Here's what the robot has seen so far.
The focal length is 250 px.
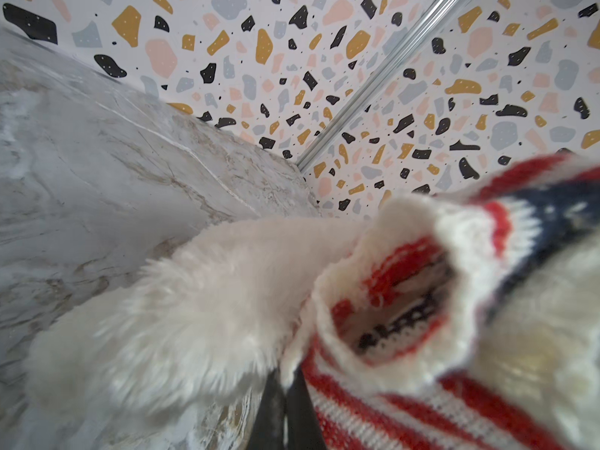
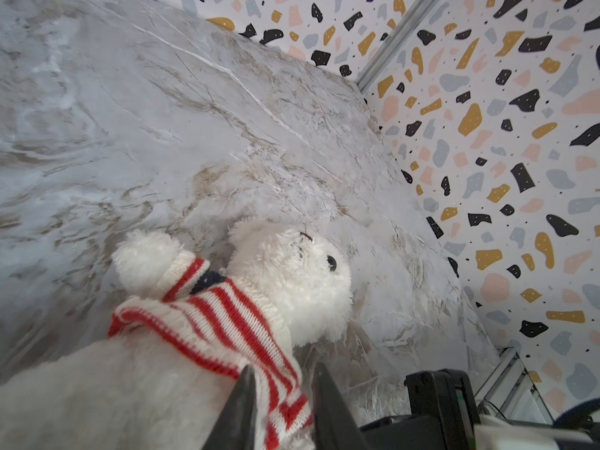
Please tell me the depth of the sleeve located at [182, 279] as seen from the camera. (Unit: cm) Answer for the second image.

18.4 centimetres

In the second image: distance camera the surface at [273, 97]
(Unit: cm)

47.5 centimetres

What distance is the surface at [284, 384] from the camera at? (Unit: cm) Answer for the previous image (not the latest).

7.9 centimetres

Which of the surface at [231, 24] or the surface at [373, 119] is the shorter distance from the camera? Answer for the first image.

The surface at [231, 24]

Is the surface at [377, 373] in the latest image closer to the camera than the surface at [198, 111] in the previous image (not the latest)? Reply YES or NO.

YES

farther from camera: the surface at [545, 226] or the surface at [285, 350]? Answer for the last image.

The surface at [545, 226]

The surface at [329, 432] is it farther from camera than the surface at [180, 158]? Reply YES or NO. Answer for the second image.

NO

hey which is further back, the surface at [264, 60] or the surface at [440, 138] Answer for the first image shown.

The surface at [440, 138]

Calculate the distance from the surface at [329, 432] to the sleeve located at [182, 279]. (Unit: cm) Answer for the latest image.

15.6 centimetres

